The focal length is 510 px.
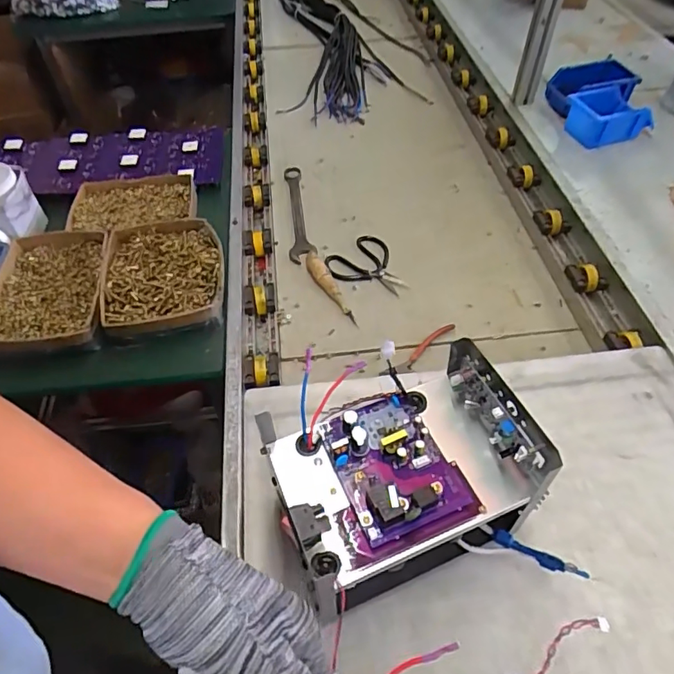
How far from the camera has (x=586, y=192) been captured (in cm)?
102.3

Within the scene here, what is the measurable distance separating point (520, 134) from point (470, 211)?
26.7 cm

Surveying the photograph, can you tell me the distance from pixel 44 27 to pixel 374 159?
3.944ft

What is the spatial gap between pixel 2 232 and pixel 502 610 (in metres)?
0.882

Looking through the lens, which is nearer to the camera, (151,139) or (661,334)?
(661,334)

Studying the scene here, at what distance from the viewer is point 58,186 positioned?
939 millimetres

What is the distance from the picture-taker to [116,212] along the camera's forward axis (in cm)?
89.6

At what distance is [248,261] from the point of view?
36.68 inches

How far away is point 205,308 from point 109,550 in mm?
459

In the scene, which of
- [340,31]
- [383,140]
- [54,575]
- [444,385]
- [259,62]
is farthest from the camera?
[340,31]

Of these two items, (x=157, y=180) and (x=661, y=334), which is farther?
(x=157, y=180)

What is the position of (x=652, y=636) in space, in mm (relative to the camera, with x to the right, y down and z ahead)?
(313, 297, 531)

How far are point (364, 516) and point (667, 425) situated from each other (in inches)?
18.19

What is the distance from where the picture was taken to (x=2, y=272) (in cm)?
79.0

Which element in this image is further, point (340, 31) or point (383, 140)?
point (340, 31)

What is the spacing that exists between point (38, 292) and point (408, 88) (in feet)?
3.923

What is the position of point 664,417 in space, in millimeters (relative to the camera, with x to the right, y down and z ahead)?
(429, 105, 687)

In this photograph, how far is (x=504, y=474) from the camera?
1.668 ft

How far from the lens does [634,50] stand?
1.403m

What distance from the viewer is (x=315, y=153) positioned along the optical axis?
122.9 cm

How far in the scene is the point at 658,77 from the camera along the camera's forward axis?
1.385m

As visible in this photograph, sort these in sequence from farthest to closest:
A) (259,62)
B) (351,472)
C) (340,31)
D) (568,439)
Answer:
(340,31)
(259,62)
(568,439)
(351,472)

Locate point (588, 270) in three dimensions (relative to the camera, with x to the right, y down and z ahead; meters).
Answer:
(0.434, -0.115, 0.889)
